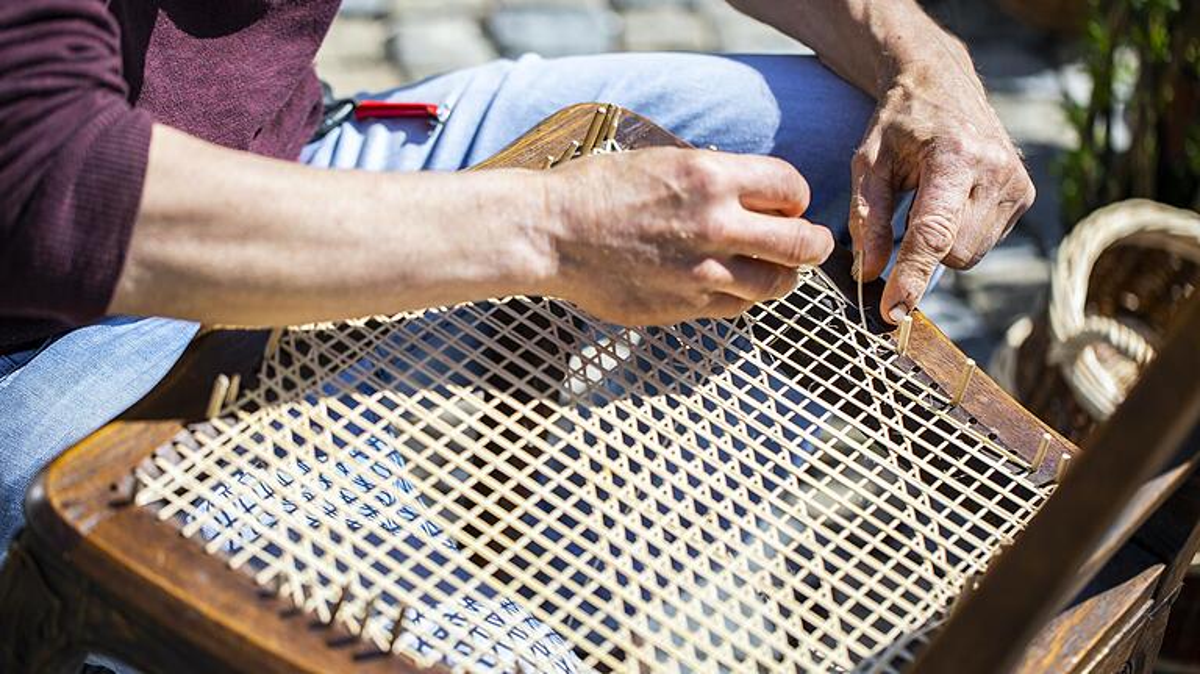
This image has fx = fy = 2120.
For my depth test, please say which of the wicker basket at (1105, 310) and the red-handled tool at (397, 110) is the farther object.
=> The wicker basket sits farther back.
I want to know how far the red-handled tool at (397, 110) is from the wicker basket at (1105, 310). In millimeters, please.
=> Just about 840 millimeters.
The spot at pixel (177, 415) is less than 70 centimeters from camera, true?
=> no
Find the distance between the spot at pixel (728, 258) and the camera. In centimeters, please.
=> Looks like 125.6 centimeters.
